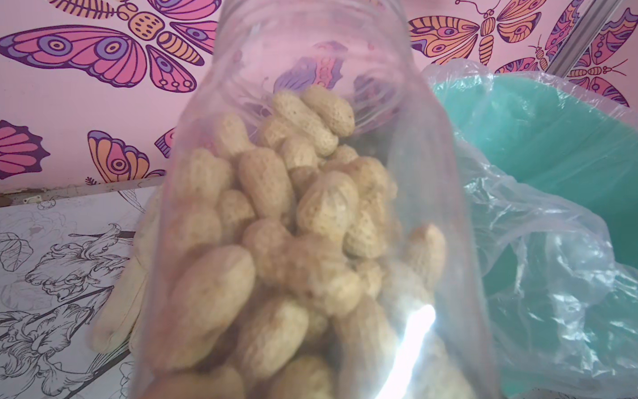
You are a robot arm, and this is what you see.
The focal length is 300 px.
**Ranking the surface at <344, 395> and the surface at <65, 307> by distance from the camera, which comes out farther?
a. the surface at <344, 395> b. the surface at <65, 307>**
b.

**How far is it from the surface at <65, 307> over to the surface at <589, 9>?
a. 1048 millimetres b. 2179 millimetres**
a.

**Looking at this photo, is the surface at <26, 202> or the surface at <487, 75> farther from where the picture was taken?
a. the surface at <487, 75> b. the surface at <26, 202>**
b.

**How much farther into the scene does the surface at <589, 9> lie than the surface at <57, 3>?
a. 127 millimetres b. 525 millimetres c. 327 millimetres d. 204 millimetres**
c.

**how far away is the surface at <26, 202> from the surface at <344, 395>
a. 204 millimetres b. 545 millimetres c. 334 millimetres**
b.

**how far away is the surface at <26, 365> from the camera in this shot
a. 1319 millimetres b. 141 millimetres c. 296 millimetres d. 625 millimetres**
c.

